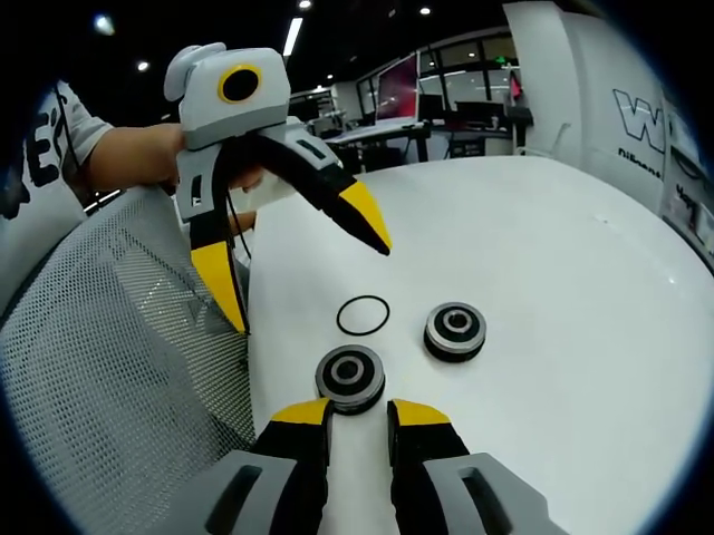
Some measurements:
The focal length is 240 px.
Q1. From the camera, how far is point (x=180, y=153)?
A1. 10.8 centimetres.

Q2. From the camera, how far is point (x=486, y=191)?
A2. 36.9 centimetres.

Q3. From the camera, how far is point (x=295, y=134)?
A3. 14.3 centimetres.

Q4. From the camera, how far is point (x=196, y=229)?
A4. 10.3 centimetres.

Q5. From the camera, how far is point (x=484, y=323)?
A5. 13.9 centimetres.

